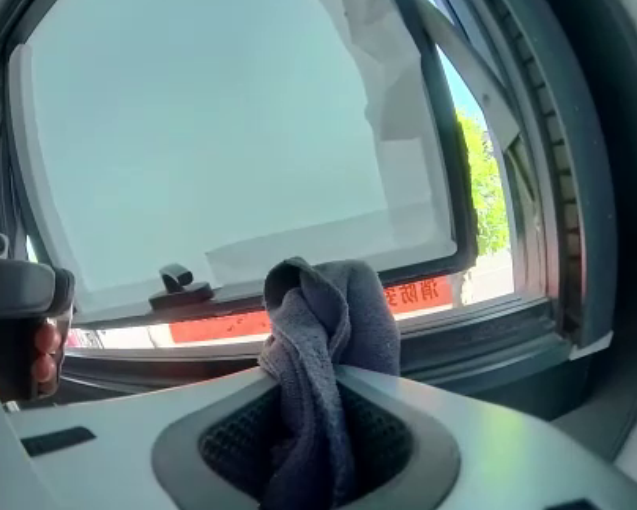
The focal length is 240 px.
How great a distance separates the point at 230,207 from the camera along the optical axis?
1.011ft

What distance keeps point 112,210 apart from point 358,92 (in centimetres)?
42.9

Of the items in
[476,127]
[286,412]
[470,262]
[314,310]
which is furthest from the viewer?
[470,262]

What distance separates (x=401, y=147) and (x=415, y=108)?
0.081 meters

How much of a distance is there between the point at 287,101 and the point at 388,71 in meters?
0.134

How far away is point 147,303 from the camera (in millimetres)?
366

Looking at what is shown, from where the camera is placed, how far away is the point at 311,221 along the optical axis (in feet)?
0.988

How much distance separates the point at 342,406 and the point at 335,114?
0.281 metres

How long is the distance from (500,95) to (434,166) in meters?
0.115

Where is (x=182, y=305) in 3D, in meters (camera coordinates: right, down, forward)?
(-0.200, 0.074, 0.319)

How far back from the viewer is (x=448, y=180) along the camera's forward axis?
0.221m

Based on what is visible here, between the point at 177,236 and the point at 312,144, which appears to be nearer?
the point at 312,144

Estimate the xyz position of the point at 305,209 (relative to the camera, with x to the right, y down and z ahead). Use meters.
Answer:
(-0.017, -0.058, 0.297)

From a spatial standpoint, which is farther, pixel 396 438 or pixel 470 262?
pixel 470 262

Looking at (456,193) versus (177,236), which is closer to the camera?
(456,193)

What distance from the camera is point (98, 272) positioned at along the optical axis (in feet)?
1.254

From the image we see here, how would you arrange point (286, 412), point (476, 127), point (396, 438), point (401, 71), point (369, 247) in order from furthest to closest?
1. point (369, 247)
2. point (476, 127)
3. point (401, 71)
4. point (286, 412)
5. point (396, 438)

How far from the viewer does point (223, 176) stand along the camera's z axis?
0.296 metres

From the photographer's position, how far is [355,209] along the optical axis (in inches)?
11.36

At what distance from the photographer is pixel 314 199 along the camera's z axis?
292mm

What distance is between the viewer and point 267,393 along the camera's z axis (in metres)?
0.079

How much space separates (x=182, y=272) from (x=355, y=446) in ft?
0.808

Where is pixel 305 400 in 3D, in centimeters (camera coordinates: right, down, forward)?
(-0.5, 5.6, 8.4)
